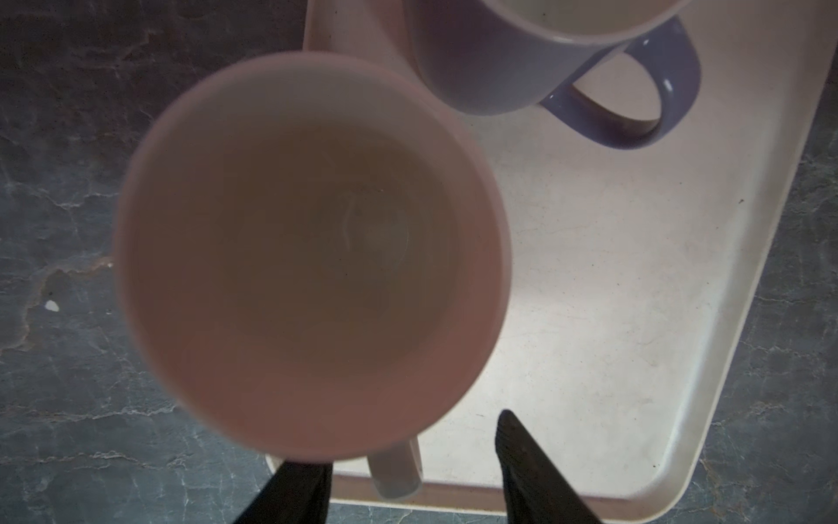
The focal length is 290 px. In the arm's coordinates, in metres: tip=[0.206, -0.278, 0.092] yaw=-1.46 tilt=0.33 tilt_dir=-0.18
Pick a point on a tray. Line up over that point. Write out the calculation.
Tray: at (612, 280)
Where the gripper would land: (415, 426)
Offset right in the picture: about 0.128 m
Offset up in the picture: about 0.025 m
Picture right, in the arm's axes = (cos(yaw), sin(yaw)) = (cos(-1.46), sin(-1.46)) = (0.111, -0.994)
Picture up, in the arm's axes = (-sin(yaw), cos(yaw)) = (0.994, 0.111)
Move = offset right * picture right + offset up * picture up = 0.128 * (0.111, -0.994) + 0.025 * (0.994, 0.111) = (0.039, -0.124) m
New position = tip + move = (0.206, -0.278) + (0.039, -0.124) = (0.245, -0.402) m
Distance to move = sqrt(0.039^2 + (-0.124)^2) = 0.130 m
Already lined up (within 0.02 m)? 0.130 >= 0.02, so no
